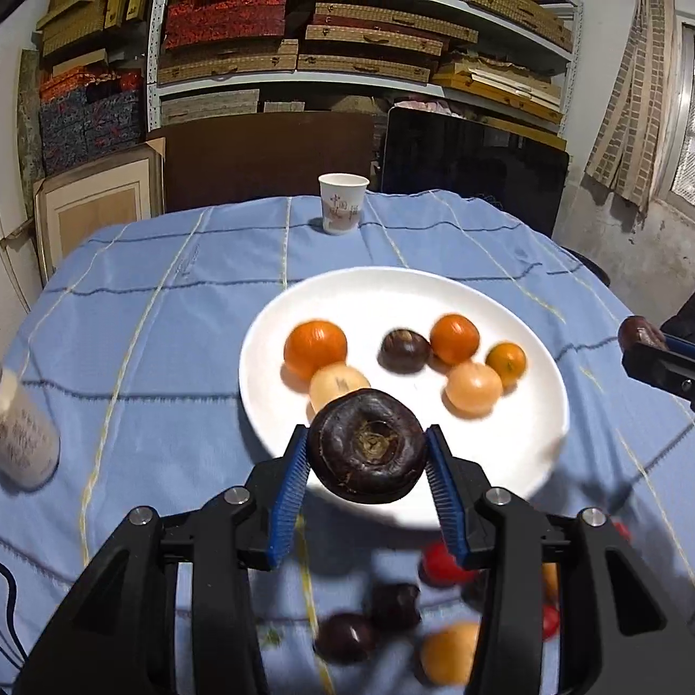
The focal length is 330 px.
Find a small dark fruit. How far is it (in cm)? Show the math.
Location: (405, 351)
Edge pixels: (380, 344), (429, 360)
Span in the image = sqrt((429 - 380)**2 + (360 - 344)**2) = 52 px
Real span ~ 4.1 cm
Distance = focal length * real span / span in the image = 330 * 4.1 / 52 = 26.0 cm
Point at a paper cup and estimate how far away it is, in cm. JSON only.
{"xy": [342, 204], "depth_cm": 43.1}
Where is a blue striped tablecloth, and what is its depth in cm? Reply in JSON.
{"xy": [157, 322], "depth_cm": 29.0}
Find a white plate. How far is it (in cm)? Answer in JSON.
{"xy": [393, 292], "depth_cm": 33.2}
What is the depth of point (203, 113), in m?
0.89
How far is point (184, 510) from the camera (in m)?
0.17
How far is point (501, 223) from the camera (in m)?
0.59
